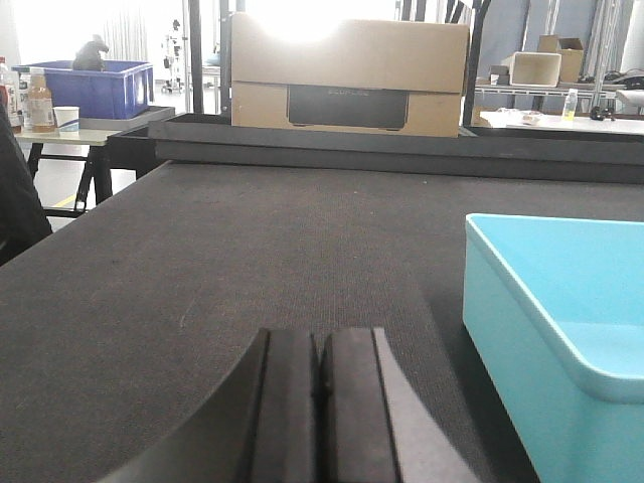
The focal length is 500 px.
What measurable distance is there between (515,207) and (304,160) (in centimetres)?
39.5

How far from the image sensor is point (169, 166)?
968mm

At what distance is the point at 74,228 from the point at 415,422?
639mm

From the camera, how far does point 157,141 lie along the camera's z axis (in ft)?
3.206

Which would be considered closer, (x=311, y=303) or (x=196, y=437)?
(x=196, y=437)

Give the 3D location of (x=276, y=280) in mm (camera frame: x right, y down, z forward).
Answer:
(-35, 62, 511)

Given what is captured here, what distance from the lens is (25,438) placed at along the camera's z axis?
11.79 inches

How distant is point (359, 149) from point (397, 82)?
0.479ft

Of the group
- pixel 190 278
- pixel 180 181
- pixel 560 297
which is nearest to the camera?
pixel 560 297

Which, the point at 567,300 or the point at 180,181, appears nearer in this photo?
the point at 567,300

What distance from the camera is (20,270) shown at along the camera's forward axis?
514mm

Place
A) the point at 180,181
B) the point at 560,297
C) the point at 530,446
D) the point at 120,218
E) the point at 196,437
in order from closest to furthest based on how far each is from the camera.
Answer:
the point at 196,437 → the point at 530,446 → the point at 560,297 → the point at 120,218 → the point at 180,181

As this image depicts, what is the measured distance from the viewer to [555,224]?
0.431 m

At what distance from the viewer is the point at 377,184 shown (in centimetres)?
88.8

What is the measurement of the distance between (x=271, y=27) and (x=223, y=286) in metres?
0.606

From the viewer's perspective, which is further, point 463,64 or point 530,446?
point 463,64

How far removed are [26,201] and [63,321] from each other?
0.603 meters

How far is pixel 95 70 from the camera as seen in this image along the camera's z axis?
149.4cm

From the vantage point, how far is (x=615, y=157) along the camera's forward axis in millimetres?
957

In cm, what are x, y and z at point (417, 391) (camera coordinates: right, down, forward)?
(7.6, 12.3, 35.6)

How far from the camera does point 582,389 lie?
232 mm

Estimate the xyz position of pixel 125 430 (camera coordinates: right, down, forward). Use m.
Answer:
(-0.114, 0.130, 0.309)
